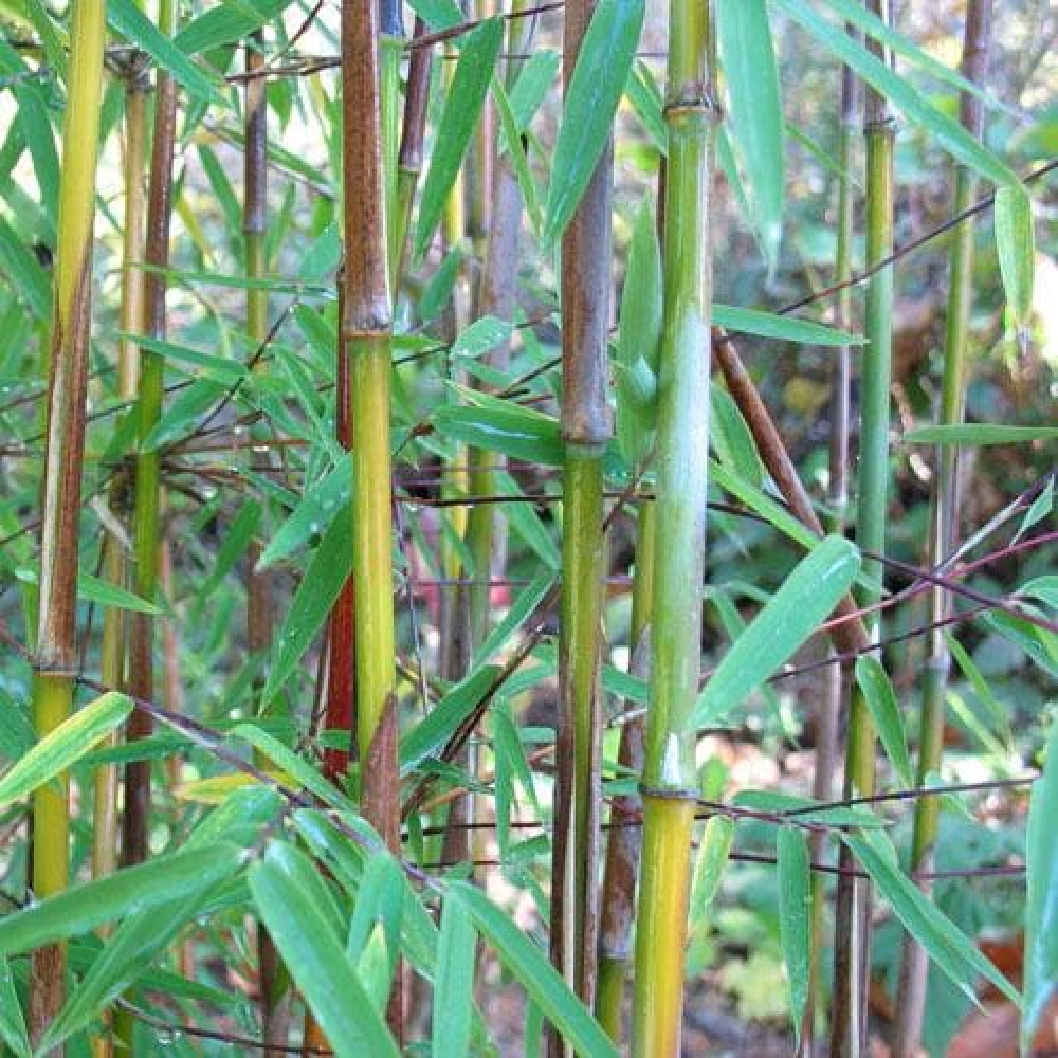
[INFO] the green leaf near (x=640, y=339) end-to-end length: 3.4 inches
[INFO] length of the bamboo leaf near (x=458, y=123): 3.6 inches
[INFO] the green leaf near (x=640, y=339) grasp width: 0.5 inches
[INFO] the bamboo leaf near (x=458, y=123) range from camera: 32.9 inches
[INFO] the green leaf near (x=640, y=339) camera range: 28.9 inches
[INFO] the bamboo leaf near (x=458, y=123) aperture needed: 0.5 inches
